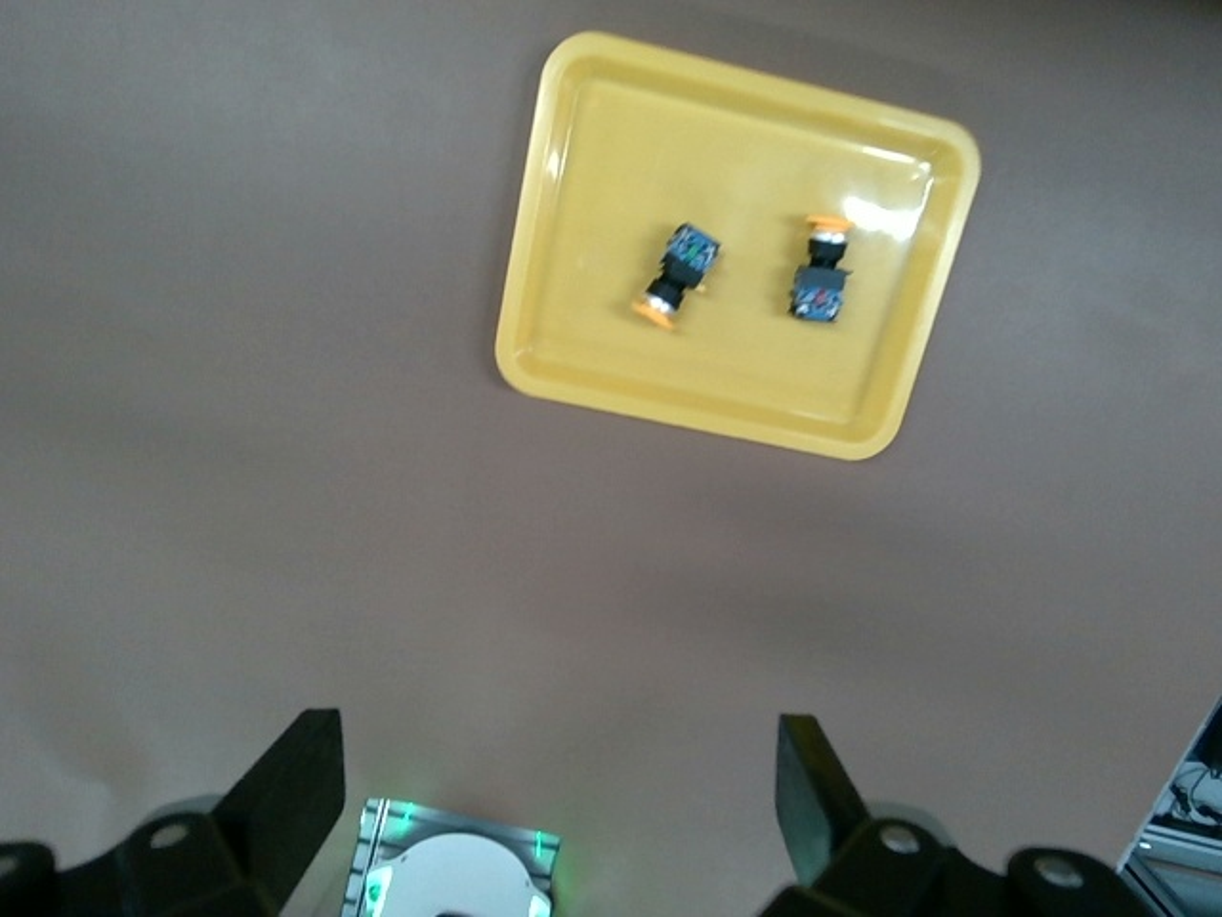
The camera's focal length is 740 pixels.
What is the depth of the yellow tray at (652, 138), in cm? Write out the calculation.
True size ≈ 33.5 cm
Opposite edges: (519, 203), (937, 302)
Size in pixels = √((937 − 519)² + (302 − 203)²) = 430 px
Distance from the camera = focal length × true size / size in pixels = 740 × 33.5 / 430 = 57.7 cm
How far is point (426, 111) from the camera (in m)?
0.55
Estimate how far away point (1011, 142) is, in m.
0.57
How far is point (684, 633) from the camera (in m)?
0.68
